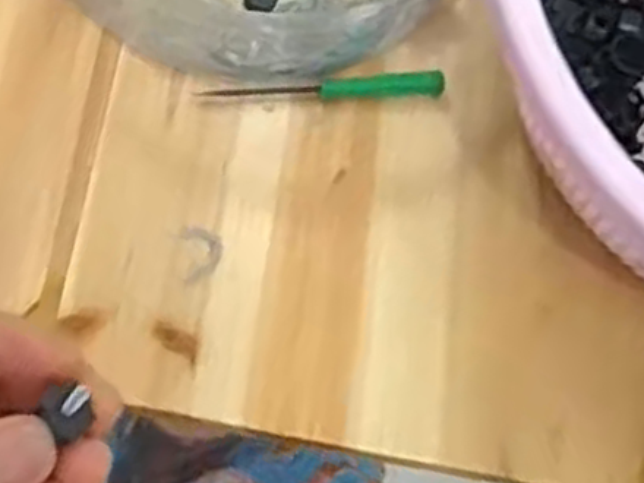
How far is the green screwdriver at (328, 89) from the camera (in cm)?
40.8
